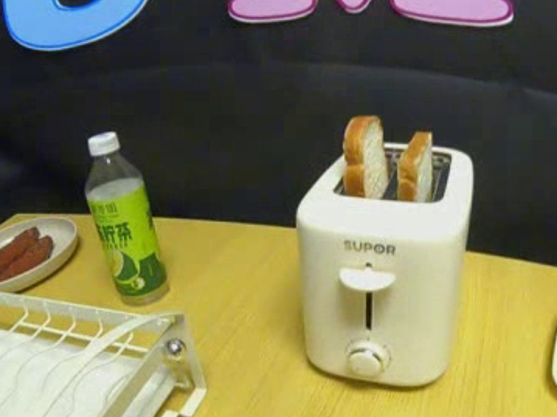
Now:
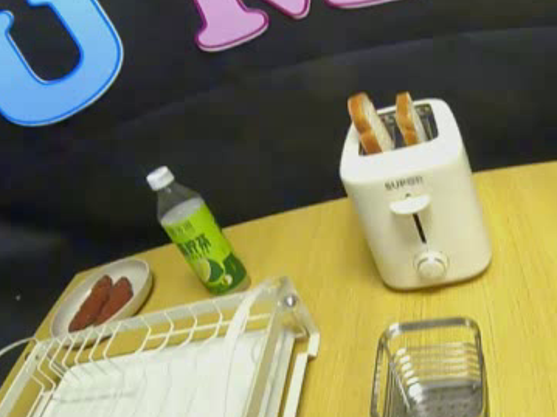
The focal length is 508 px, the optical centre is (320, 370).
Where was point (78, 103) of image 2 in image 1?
[81, 37]
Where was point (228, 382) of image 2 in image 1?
[72, 411]
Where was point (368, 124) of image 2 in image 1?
[362, 157]
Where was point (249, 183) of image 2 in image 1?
[223, 178]
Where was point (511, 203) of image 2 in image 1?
[496, 306]
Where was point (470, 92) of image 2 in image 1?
[505, 157]
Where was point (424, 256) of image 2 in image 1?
[361, 345]
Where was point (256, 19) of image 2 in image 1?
[304, 0]
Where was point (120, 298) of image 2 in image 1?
[34, 258]
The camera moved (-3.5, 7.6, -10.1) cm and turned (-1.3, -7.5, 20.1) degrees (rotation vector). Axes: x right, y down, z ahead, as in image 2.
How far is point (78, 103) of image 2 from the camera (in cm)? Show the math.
Match in image 1: (81, 37)
Lens distortion: too large to triangulate
Depth ≈ 63.8 cm
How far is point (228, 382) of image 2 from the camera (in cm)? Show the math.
Match in image 1: (72, 411)
Lens distortion: too large to triangulate
Depth ≈ 50.0 cm
